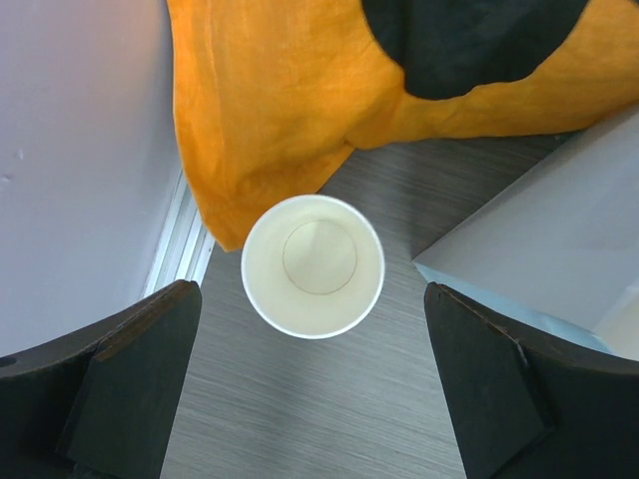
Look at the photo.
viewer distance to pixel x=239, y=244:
34 cm
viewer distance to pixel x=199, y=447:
40 cm
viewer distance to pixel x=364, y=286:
27 cm
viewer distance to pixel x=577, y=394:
6 cm
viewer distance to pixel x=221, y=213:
35 cm
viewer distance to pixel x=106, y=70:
27 cm
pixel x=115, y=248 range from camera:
36 cm
